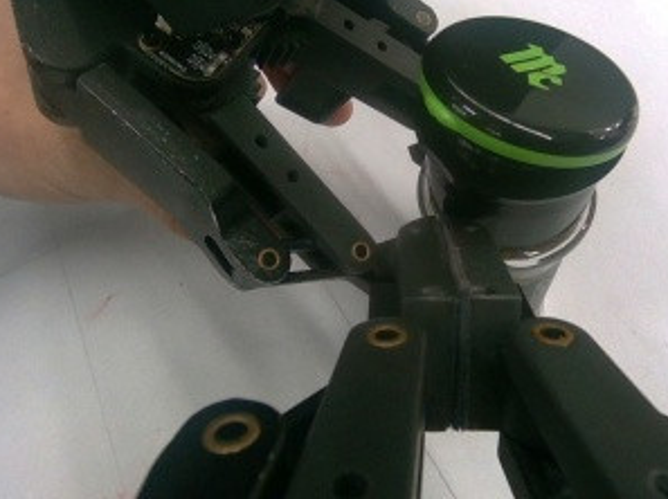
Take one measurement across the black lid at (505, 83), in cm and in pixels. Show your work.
Real size ≈ 4.0 cm
Endpoints: (425, 51), (630, 133)
Apparent size = √((630 − 425)² + (133 − 51)²) = 221 px
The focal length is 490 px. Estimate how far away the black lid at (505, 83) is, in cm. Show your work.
Depth = focal length × real size / apparent size = 490 × 4.0 / 221 = 8.9 cm
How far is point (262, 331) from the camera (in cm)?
18.5
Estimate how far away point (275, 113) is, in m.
0.242
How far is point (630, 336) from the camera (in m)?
0.174
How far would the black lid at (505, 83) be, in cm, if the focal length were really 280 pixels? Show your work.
Depth = focal length × real size / apparent size = 280 × 4.0 / 221 = 5.1 cm
